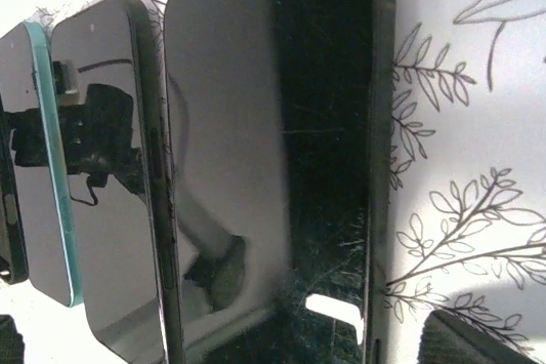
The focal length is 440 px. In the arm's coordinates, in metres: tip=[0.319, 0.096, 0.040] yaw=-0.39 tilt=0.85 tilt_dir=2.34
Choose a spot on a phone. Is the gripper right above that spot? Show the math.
Phone: at (280, 23)
Where the gripper would land: (300, 307)
Error right in the image ~ -0.004 m
Error up in the image ~ 0.070 m
Image right, in the arm's axes = (cos(yaw), sin(yaw)) = (cos(-0.39), sin(-0.39)) = (0.925, -0.380)
Image up, in the arm's axes = (-sin(yaw), cos(yaw)) = (0.380, 0.925)
Move = error right * image right + error up * image up = -0.004 * (0.925, -0.380) + 0.070 * (0.380, 0.925) = (0.023, 0.066) m
New position = tip + move = (0.319, 0.096) + (0.023, 0.066) = (0.342, 0.162) m
Length of the move = sqrt(0.023**2 + 0.066**2) = 0.070 m
Lined up (within 0.02 m)? 0.070 >= 0.02, so no
